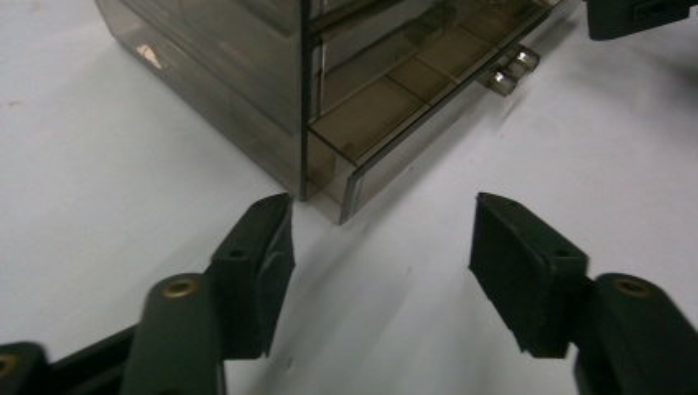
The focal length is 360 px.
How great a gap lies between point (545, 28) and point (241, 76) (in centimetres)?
21.4

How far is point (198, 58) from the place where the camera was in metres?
0.122

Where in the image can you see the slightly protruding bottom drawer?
(412,144)

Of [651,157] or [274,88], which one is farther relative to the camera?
[651,157]

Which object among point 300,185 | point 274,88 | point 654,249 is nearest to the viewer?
point 274,88

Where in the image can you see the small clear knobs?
(509, 69)

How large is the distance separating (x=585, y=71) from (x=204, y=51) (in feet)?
0.695

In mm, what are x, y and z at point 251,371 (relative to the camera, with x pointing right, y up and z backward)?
(-30, -52, -107)

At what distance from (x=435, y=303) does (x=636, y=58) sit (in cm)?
22.2

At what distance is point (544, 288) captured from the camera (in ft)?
0.223

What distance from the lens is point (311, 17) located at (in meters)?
0.079

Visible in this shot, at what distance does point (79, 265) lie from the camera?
0.381 feet

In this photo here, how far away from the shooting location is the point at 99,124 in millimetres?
147

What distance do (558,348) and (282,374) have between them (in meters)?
0.076

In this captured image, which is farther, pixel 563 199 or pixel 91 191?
pixel 563 199

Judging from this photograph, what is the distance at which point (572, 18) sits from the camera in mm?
241

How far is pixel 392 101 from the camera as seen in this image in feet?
0.557

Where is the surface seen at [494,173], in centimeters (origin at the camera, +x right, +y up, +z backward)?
(6.5, 1.1, -16.0)

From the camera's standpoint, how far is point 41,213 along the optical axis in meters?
0.124
